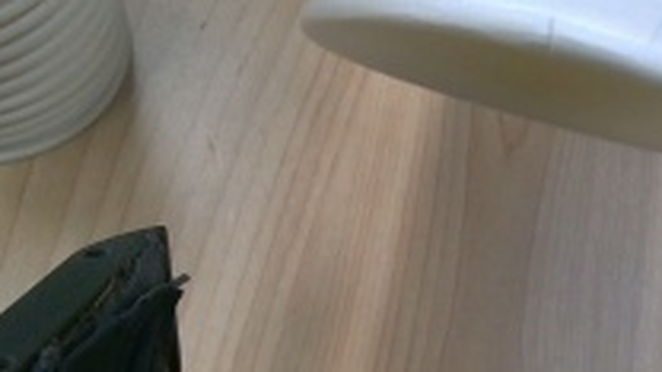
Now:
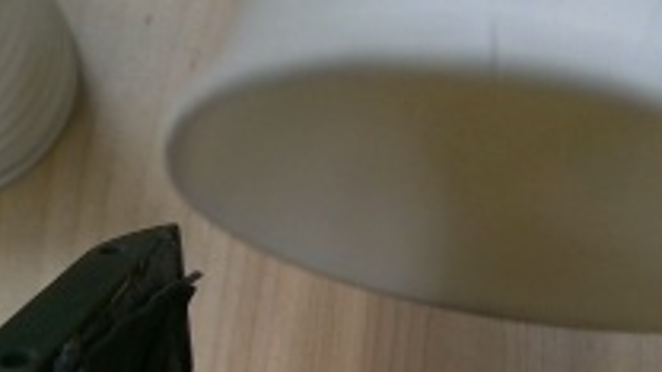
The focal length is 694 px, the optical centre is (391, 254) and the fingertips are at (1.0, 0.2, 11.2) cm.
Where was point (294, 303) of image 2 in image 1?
[310, 304]
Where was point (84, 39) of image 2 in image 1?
[139, 35]
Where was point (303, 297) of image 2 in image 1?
[319, 298]
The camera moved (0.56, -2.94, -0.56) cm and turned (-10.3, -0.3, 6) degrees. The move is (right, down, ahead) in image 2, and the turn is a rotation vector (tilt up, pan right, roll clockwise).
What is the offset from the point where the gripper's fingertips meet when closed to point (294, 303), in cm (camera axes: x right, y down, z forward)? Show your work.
In image 1: (310, 304)
Lens distortion: small
With the camera's turn undone = (310, 304) rotated by (10.3, 0.3, -6) degrees = (313, 187)
Parallax in y = 187 - 303 = -116 px
Pixels from centre = 187 - 254 = -67 px
Depth = (focal length × move down - pixels from centre × move ahead) / parallax = (694 × (-2.94) - (-67) × (-0.56)) / (-116) = (-2040.36 - 37.52) / (-116) = -2077.88 / (-116) = 17.9 cm
Right of the camera = (x - centre x) × depth / focal length = (294 - 391) × 17.9 / 694 = -2.5 cm
Down from the camera = (y - centre y) × depth / focal length = (303 - 254) × 17.9 / 694 = 1.3 cm
Offset = (right, down, depth) - fingertips = (-2.5, 1.3, 17.9) - (1.0, 0.2, 11.2) = (-3.5, 1.1, 6.7) cm
Would the fingertips close on that exact spot? no
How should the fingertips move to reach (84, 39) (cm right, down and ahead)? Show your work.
In image 1: (139, 35)
Lens distortion: small
With the camera's turn undone = (139, 35) rotated by (10.3, 0.3, -6) degrees = (95, -81)
Parallax in y = -81 - 39 = -120 px
Pixels from centre = -81 - 254 = -335 px
Depth = (focal length × move down - pixels from centre × move ahead) / parallax = (694 × (-2.94) - (-335) × (-0.56)) / (-120) = (-2040.36 - 187.6) / (-120) = -2227.96 / (-120) = 18.6 cm
Right of the camera = (x - centre x) × depth / focal length = (84 - 391) × 18.6 / 694 = -8.2 cm
Down from the camera = (y - centre y) × depth / focal length = (39 - 254) × 18.6 / 694 = -5.8 cm
Offset = (right, down, depth) - fingertips = (-8.2, -5.8, 18.6) - (1.0, 0.2, 11.2) = (-9.2, -6.0, 7.4) cm
Would the fingertips close on that exact spot? no
